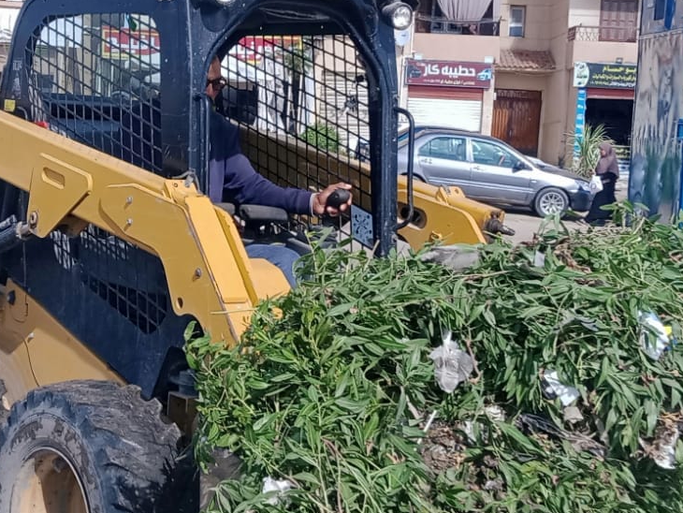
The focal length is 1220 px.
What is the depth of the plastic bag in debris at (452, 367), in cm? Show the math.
Edges: (432, 349), (466, 381)
Physical size ≈ 12.8 cm
Size in pixels = √((466 - 432)² + (381 - 349)²) = 47 px
Distance = focal length · physical size / size in pixels = 1220 · 12.8 / 47 = 332.3 cm
